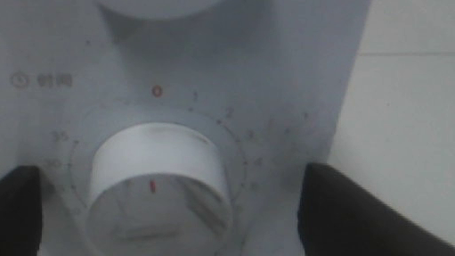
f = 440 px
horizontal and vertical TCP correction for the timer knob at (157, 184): 3 millimeters left, 13 millimeters up
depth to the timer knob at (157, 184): 104 millimeters
